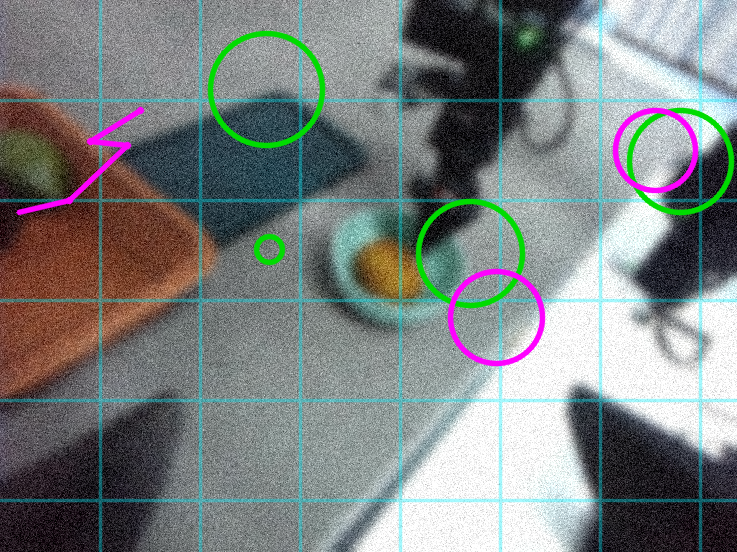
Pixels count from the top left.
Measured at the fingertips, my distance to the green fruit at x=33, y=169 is 429mm.
